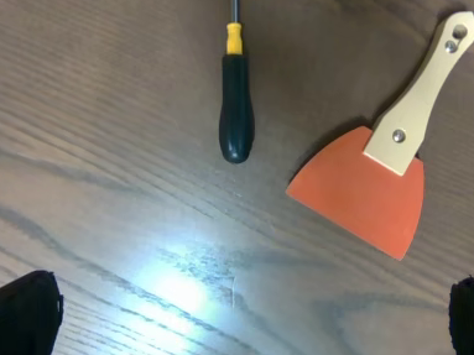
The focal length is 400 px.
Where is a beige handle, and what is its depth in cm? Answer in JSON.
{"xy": [399, 131], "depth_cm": 28.7}
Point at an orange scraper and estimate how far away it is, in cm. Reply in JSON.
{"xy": [358, 183], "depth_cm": 28.6}
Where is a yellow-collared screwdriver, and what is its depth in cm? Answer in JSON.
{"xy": [237, 116], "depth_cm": 27.9}
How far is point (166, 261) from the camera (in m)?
0.297
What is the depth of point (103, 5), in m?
0.294
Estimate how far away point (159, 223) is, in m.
0.296
